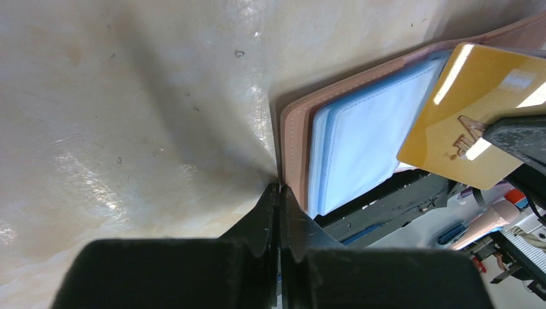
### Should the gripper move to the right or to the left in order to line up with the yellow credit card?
right

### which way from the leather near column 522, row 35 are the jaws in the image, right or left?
left

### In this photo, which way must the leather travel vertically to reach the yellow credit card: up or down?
down

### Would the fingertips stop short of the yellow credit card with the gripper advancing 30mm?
no

